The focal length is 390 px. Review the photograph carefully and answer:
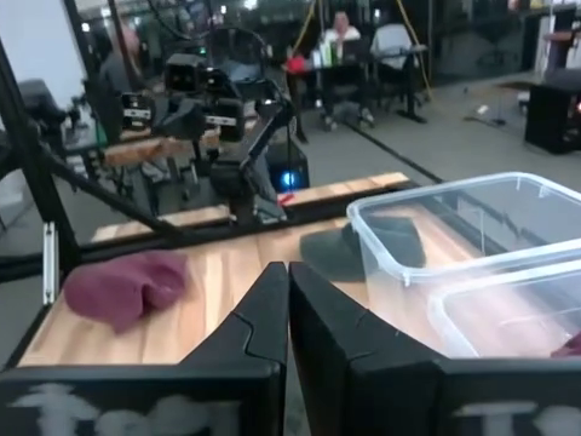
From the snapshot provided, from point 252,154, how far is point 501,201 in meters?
0.411

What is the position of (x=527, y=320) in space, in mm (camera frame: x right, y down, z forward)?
(220, 95, 387)

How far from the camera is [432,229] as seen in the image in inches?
21.62

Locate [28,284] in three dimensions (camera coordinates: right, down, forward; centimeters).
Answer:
(-50.8, 12.8, 72.1)

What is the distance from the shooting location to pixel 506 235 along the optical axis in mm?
575

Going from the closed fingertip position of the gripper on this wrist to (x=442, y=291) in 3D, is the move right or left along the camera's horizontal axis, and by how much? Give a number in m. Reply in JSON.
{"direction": "right", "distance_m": 0.134}

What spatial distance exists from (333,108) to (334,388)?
4359mm

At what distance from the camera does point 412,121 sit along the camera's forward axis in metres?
4.050

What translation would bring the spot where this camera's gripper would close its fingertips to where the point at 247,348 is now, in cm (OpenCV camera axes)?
(-0.8, 0.2, -4.8)

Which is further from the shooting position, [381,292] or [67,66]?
[67,66]

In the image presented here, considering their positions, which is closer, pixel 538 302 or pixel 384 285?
pixel 538 302

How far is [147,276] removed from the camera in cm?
59.7

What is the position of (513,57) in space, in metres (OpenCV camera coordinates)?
(2.477, -1.790, 4.596)

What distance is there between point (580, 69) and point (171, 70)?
3.689m

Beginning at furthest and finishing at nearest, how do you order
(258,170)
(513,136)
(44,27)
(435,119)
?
(435,119) > (513,136) > (44,27) > (258,170)

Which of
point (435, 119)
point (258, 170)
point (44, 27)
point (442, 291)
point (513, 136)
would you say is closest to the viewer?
point (442, 291)

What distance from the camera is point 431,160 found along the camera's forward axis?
3200 mm

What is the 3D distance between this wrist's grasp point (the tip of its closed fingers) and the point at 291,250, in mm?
616

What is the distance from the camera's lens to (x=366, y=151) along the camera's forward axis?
11.357ft

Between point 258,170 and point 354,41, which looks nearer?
point 258,170

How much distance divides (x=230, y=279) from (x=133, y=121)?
29.4 cm

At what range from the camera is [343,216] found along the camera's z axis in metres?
0.814

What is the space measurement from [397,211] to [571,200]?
0.621 ft

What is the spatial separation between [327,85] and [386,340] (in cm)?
431.4

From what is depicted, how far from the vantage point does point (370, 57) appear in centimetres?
400.6

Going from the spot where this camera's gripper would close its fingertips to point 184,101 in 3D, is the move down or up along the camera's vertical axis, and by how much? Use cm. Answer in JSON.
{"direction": "up", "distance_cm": 18.8}

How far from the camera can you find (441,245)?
55.9 centimetres
